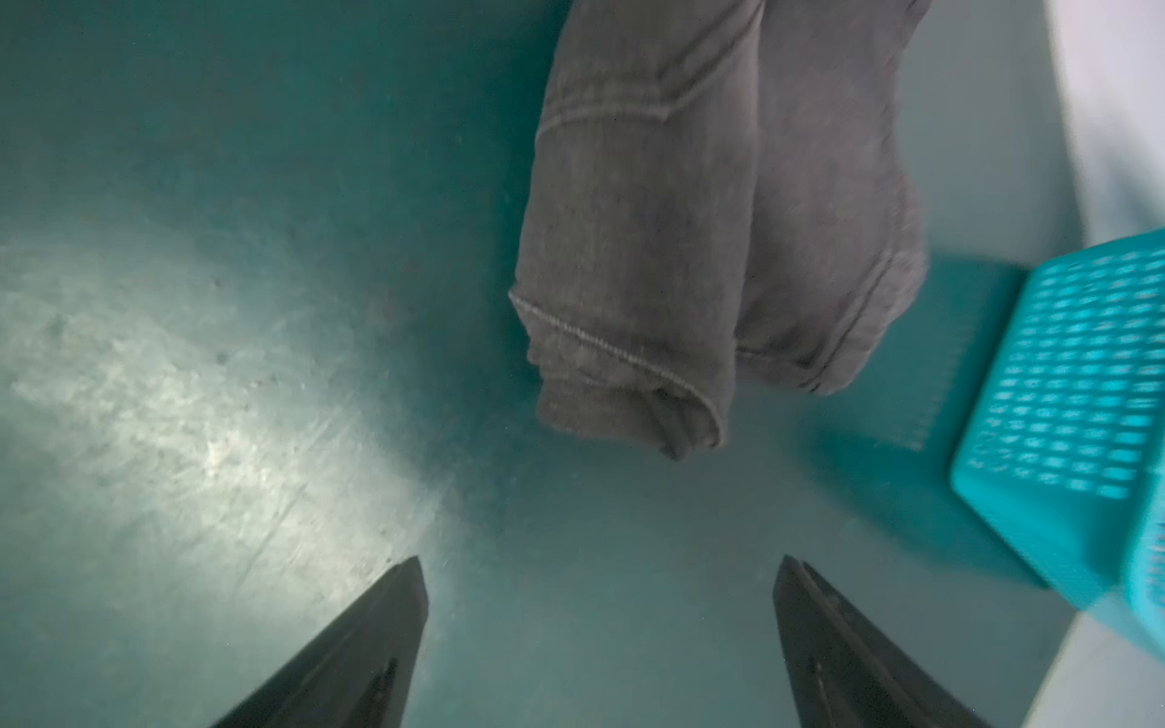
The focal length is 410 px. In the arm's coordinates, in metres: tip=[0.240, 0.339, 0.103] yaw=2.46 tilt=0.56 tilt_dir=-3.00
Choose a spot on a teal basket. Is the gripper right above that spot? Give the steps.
Teal basket: at (1057, 474)
Spot straight below the gripper: (503, 470)
Gap right in the image ≈ 0.337 m
Gap up in the image ≈ -0.024 m
Image right, in the arm's axes = (cos(yaw), sin(yaw)) = (cos(2.46), sin(2.46)) = (-0.777, 0.630)
Image up, in the arm's axes = (-sin(yaw), cos(yaw)) = (-0.630, -0.777)
Move = gap right × image right + gap up × image up = 0.337 × (-0.777, 0.630) + (-0.024) × (-0.630, -0.777) = (-0.247, 0.231) m
New position = tip + move = (0.240, 0.339) + (-0.247, 0.231) = (-0.007, 0.570) m
Length of the move = √((-0.247)² + 0.231²) = 0.338 m
Lined up (within 0.02 m)? 0.338 ≥ 0.02, so no
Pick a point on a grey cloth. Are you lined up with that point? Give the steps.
Grey cloth: at (693, 261)
Spot straight below the gripper: (503, 470)
Gap right in the image ≈ 0.042 m
Gap up in the image ≈ 0.077 m
Image right, in the arm's axes = (cos(yaw), sin(yaw)) = (cos(2.46), sin(2.46)) = (-0.777, 0.630)
Image up, in the arm's axes = (-sin(yaw), cos(yaw)) = (-0.630, -0.777)
Move = gap right × image right + gap up × image up = 0.042 × (-0.777, 0.630) + 0.077 × (-0.630, -0.777) = (-0.081, -0.033) m
New position = tip + move = (0.240, 0.339) + (-0.081, -0.033) = (0.159, 0.306) m
Length of the move = √((-0.081)² + (-0.033)²) = 0.087 m
Lined up (within 0.02 m)? 0.087 ≥ 0.02, so no
